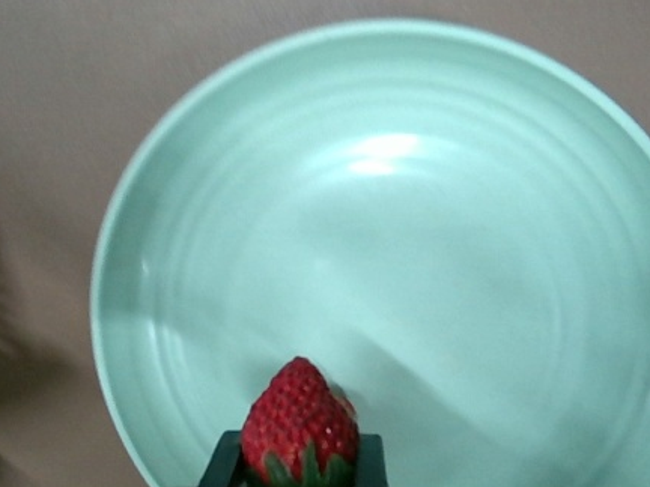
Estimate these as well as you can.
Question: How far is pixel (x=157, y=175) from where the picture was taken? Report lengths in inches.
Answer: Approximately 7.6 inches

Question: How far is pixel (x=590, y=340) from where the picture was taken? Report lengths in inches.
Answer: Approximately 7.4 inches

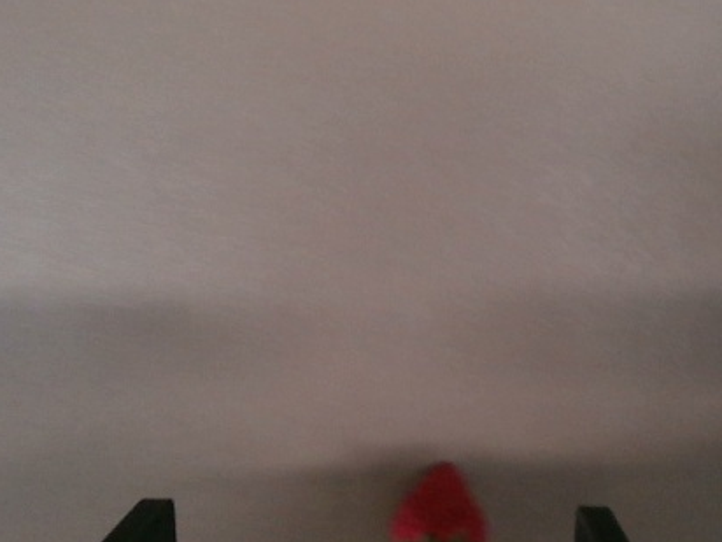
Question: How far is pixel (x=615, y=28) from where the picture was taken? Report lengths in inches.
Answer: Approximately 9.0 inches

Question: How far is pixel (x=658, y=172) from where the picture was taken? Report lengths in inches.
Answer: Approximately 9.0 inches

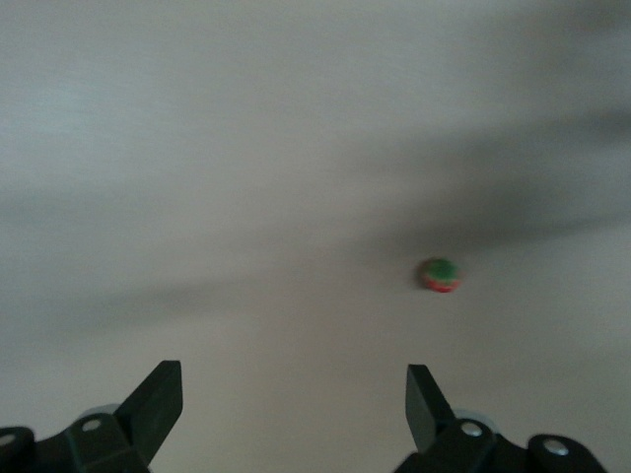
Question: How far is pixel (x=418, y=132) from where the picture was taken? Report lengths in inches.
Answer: Approximately 13.2 inches

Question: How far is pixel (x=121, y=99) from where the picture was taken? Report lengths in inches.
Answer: Approximately 11.9 inches

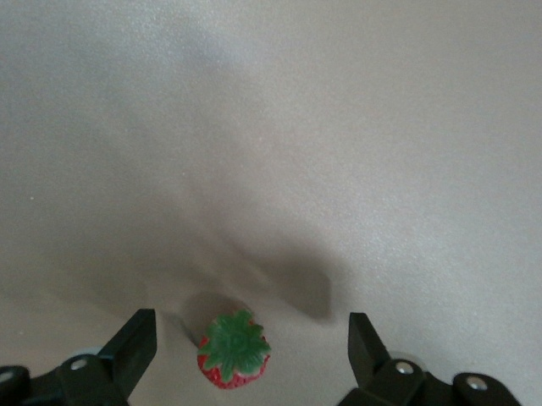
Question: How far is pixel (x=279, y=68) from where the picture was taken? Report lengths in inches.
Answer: Approximately 5.5 inches

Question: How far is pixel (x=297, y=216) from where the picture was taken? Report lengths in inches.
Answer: Approximately 5.9 inches

